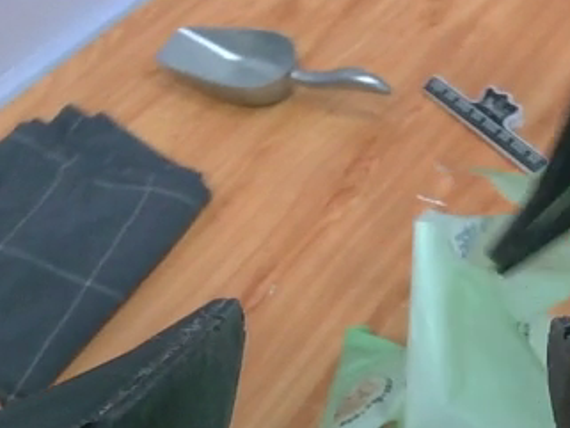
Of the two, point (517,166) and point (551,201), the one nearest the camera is point (551,201).
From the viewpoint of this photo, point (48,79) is 741 millimeters away.
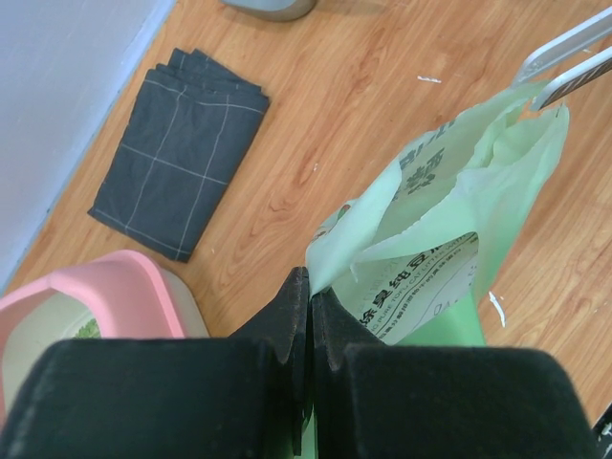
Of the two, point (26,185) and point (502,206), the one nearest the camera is point (502,206).
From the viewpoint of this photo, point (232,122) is 457 millimeters away.
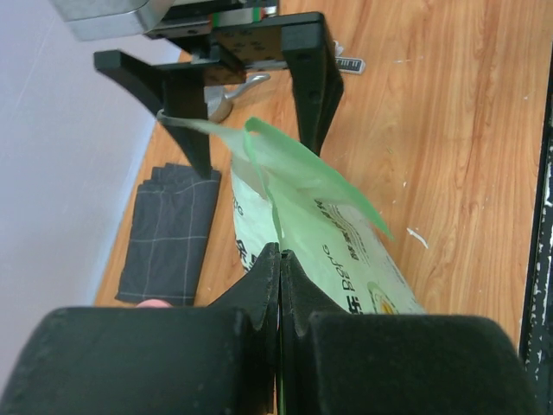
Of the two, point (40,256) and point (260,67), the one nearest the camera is point (260,67).
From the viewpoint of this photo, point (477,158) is 393 millimeters away.
